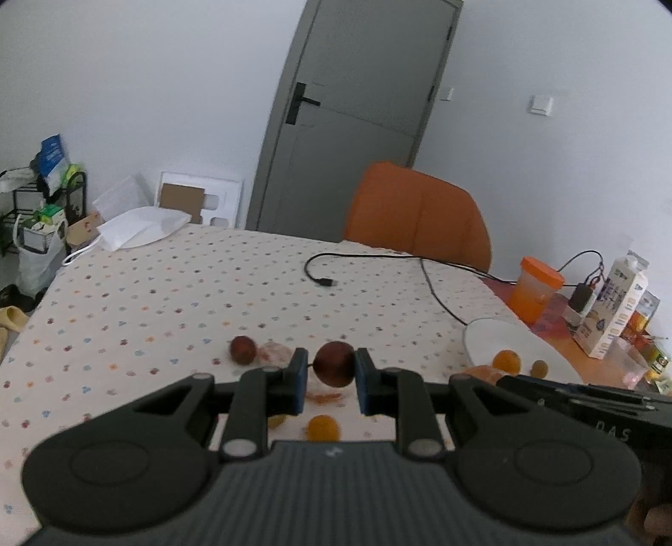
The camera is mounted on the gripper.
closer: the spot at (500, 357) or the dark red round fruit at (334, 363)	The dark red round fruit at (334, 363)
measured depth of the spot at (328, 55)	53.6 inches
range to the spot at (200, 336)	10.6 inches
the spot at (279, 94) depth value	55.3 inches
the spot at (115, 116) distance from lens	46.9 inches
